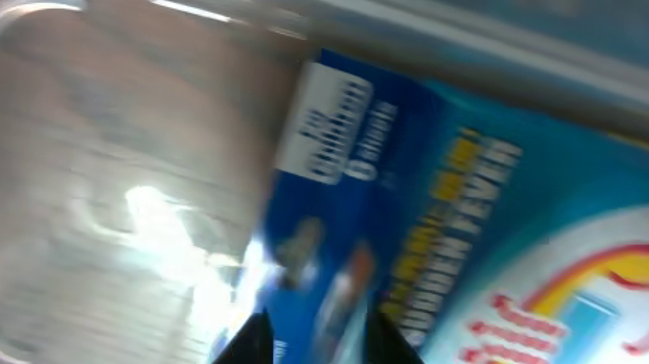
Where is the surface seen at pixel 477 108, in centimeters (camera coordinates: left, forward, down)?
(-2.9, 8.7, -1.4)

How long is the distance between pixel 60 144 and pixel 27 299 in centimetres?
4.6

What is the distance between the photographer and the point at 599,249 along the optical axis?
9.6 centimetres

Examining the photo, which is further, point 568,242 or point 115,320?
point 115,320

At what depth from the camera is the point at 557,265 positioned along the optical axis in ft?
0.316

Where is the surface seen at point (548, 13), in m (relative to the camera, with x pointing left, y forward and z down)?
(-0.054, 0.111, -0.041)

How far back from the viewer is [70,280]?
123mm

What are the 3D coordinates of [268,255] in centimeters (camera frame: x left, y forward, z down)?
(1.4, 11.2, 1.8)

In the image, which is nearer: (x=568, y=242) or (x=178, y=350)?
(x=568, y=242)

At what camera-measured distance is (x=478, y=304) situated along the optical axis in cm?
9.8

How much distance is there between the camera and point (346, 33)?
109 millimetres

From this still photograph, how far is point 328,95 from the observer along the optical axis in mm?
100

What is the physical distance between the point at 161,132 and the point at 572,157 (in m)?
0.092

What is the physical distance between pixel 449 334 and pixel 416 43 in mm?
67

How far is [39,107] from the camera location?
10.9cm

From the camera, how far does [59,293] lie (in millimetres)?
124

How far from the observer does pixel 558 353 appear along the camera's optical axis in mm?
103

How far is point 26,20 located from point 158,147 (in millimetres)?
40

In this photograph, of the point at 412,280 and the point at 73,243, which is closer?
the point at 412,280

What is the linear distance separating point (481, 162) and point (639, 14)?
6.4 centimetres

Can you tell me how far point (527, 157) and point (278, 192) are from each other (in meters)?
0.054
